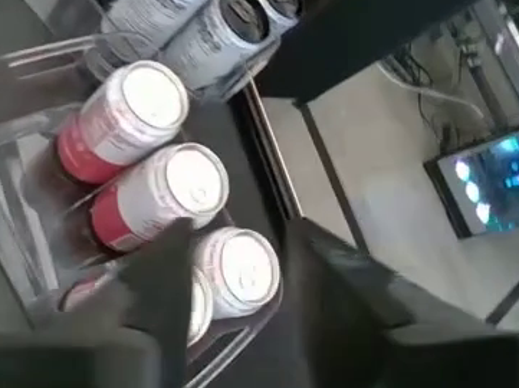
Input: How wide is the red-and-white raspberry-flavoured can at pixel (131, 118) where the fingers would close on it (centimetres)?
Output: 6.0 cm
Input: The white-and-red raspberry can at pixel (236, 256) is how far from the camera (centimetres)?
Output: 32.5 cm
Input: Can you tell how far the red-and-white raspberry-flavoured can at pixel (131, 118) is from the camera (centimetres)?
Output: 32.6 cm
